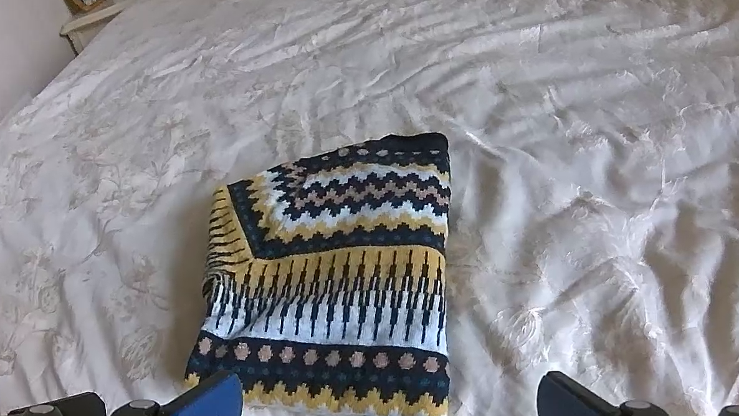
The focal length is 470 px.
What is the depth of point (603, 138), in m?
0.480
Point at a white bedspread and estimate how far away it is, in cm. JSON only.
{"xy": [670, 210], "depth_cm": 41.7}
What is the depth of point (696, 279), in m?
0.360
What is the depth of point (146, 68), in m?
0.738
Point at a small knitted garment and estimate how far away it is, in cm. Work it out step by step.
Position in the image: (324, 278)
Edge pixels: (207, 259), (444, 278)
Apparent size = sqrt((444 - 207)**2 + (278 - 259)**2) = 238 px
Actual size ~ 20.0 cm
Depth = focal length * actual size / apparent size = 470 * 20.0 / 238 = 39.5 cm
